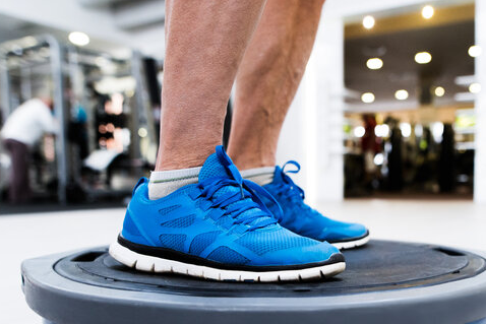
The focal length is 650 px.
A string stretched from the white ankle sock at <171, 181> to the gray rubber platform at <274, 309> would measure 14.5 inches.
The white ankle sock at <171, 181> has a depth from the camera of 40.0 inches.
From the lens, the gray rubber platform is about 29.4 inches away.
